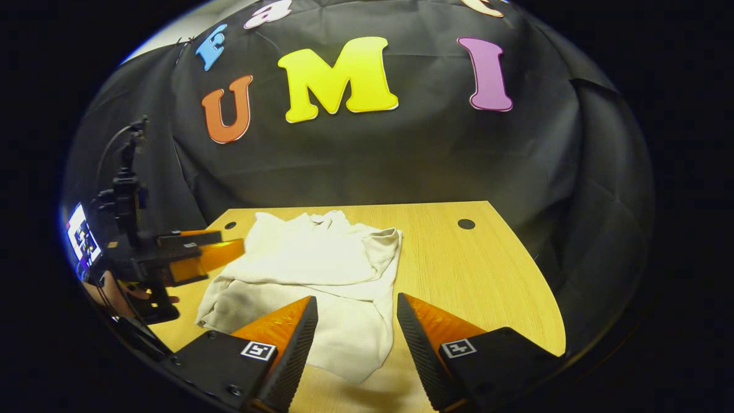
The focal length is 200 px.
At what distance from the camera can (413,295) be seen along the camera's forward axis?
35.0 centimetres

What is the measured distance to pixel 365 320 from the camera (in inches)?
11.59

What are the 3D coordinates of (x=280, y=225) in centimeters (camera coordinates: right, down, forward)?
(-25.6, 6.4, 55.0)

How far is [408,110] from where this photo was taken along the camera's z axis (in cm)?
51.0

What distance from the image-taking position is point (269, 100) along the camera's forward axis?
526mm

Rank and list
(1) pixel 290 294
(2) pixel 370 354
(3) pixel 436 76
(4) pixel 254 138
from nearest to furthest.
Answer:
(2) pixel 370 354, (1) pixel 290 294, (3) pixel 436 76, (4) pixel 254 138

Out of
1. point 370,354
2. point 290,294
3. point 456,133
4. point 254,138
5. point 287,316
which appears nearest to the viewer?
point 287,316

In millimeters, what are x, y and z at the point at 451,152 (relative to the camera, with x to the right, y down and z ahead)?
(265, -192, 568)

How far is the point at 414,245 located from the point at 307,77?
2.105 ft

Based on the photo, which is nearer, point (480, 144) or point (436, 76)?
point (436, 76)

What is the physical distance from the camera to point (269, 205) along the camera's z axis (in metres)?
0.765

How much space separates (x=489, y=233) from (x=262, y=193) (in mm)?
827

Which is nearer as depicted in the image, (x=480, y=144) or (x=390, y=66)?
(x=390, y=66)

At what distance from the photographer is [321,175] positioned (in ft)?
2.181

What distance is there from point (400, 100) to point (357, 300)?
1.898 feet

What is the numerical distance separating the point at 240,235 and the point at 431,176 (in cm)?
70.8

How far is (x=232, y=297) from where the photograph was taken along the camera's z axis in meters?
0.311

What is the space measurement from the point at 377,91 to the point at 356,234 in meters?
0.471

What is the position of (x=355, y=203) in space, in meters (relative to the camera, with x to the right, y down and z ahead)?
(-0.041, -0.013, 0.719)

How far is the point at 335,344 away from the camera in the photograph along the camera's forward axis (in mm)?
250

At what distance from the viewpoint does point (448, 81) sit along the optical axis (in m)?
0.438

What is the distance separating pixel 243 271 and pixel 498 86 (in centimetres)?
91.7

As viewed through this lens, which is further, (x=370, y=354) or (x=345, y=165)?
(x=345, y=165)
